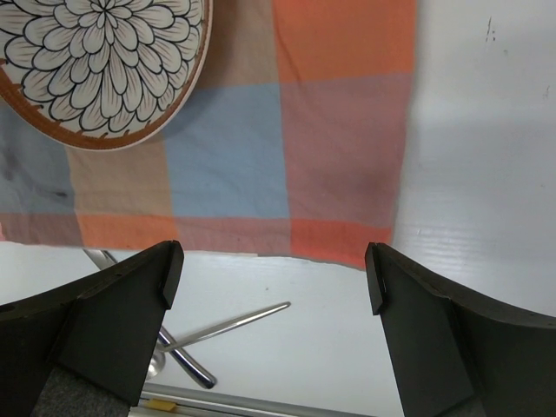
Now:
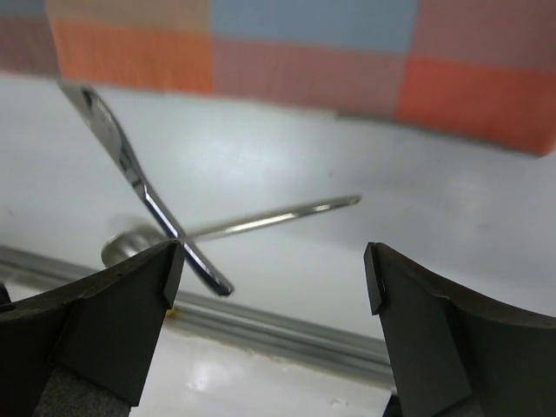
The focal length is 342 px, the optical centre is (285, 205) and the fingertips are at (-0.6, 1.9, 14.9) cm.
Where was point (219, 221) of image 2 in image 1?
[198, 328]
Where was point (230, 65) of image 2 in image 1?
[188, 232]
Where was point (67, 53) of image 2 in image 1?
[88, 233]
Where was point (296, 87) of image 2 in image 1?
[229, 242]
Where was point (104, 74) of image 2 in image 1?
[112, 243]
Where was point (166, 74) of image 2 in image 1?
[150, 240]
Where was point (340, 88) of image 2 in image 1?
[255, 240]
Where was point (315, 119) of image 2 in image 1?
[248, 257]
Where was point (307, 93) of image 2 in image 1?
[236, 244]
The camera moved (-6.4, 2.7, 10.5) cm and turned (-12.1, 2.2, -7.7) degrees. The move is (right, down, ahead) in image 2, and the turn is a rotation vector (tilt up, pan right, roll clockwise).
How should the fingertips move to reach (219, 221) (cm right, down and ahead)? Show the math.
Same point in image 1: (198, 328)
Lens distortion: small
Without the rotation = (198, 328) rotated by (12.1, -2.2, 7.7) degrees = (178, 239)
Parallax in x = 178 − 219 = -41 px
Pixels from centre = 178 − 285 = -107 px
Depth = (focal length × move right − pixels from centre × move ahead) ÷ parallax = (342 × (-6.4) − (-107) × 10.5) ÷ (-41) = (-2188.8 − (-1123.5)) ÷ (-41) = -1065.3 ÷ (-41) = 26.0 cm
Right of the camera = (x − centre x) × depth ÷ focal length = (219 − 285) × 26.0 ÷ 342 = -5.0 cm
Down from the camera = (y − centre y) × depth ÷ focal length = (221 − 205) × 26.0 ÷ 342 = 1.2 cm
From the fingertips = (right, down, depth) − fingertips = (-5.0, 1.2, 26.0) − (-0.6, 1.9, 14.9) = (-4.4, -0.7, 11.1) cm
Between the fingers? no
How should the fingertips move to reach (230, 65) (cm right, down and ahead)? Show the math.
Same point in image 1: (188, 232)
Lens distortion: small
Without the rotation = (188, 232) rotated by (12.1, -2.2, 7.7) degrees = (175, 145)
Parallax in y = 145 − 65 = 80 px
Pixels from centre = 145 − 205 = -60 px
Depth = (focal length × move down − pixels from centre × move ahead) ÷ parallax = (342 × 2.7 − (-60) × 10.5) ÷ 80 = (923.4 − (-630)) ÷ 80 = 1553.4 ÷ 80 = 19.4 cm
Right of the camera = (x − centre x) × depth ÷ focal length = (230 − 285) × 19.4 ÷ 342 = -3.1 cm
Down from the camera = (y − centre y) × depth ÷ focal length = (65 − 205) × 19.4 ÷ 342 = -7.9 cm
From the fingertips = (right, down, depth) − fingertips = (-3.1, -7.9, 19.4) − (-0.6, 1.9, 14.9) = (-2.5, -9.8, 4.5) cm
Between the fingers? no
